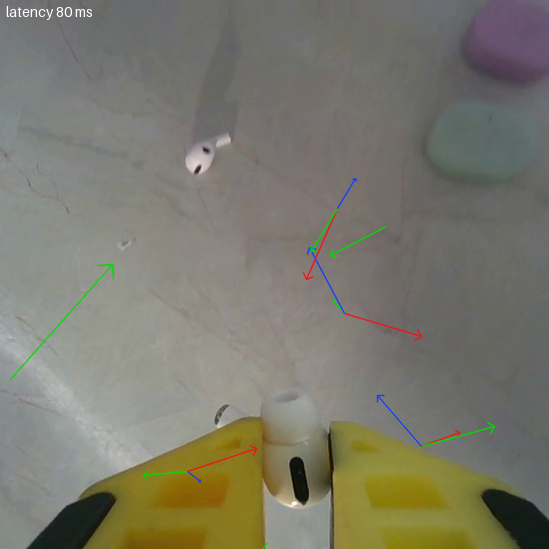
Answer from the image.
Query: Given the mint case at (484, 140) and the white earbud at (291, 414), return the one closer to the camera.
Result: The white earbud.
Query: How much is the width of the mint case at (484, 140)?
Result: Around 4.4 cm.
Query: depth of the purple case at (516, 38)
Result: Around 26.1 cm.
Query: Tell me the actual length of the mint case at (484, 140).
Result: Around 6.2 cm.
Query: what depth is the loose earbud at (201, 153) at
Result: Around 25.1 cm.
